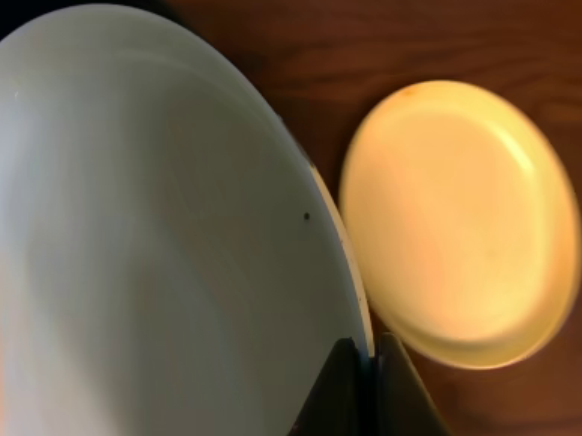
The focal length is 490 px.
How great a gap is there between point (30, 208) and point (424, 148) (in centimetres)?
23.7

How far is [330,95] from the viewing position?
12.21 inches

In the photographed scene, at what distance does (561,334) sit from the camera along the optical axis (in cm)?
32.2

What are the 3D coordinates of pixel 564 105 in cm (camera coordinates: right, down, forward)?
(22.6, -9.2, 37.3)

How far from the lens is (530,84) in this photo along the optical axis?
0.366 metres

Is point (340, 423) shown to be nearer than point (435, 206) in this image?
Yes

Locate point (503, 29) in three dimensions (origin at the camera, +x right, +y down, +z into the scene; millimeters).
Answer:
(172, -153, 370)

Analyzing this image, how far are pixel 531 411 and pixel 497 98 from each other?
0.698 ft

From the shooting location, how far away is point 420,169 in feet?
1.038

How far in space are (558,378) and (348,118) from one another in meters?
0.225

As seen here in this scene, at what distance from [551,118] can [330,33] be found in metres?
0.193

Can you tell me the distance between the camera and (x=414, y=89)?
319 millimetres

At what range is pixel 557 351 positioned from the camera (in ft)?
1.044

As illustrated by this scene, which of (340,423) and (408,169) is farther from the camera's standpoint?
(408,169)

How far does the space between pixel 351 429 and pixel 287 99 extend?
258 millimetres

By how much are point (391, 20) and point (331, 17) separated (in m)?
0.047

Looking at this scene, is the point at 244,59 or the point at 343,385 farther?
the point at 244,59

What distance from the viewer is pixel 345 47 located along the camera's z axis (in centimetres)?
32.3

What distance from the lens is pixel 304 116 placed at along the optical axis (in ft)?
0.989

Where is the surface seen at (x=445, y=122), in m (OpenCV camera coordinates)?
(0.108, -0.066, 0.327)

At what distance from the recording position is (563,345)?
0.320m
